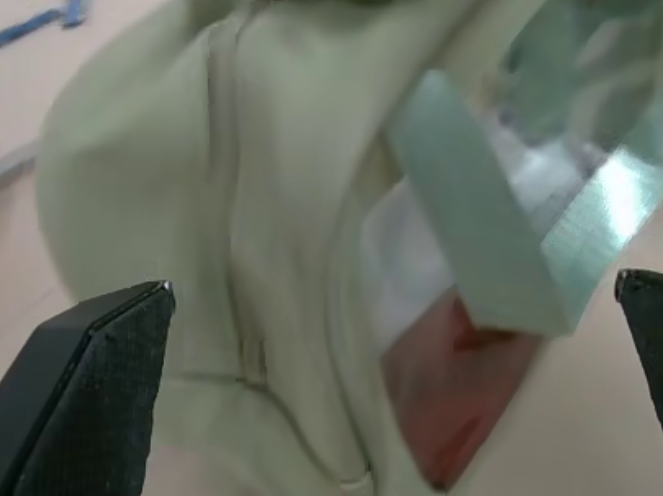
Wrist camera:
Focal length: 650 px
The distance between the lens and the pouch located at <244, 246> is 142 millimeters.
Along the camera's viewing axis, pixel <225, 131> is 140 millimeters out.
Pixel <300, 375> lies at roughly 151 millimeters from the camera.
